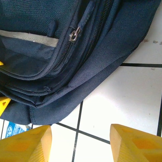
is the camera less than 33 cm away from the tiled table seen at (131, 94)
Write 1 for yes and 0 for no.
1
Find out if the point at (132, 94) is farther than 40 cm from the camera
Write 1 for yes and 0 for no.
0
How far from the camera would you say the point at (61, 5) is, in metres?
0.146 m
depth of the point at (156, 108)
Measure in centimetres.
14.8 cm
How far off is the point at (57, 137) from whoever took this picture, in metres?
0.214 m
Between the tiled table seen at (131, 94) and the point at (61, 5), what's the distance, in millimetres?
130 mm
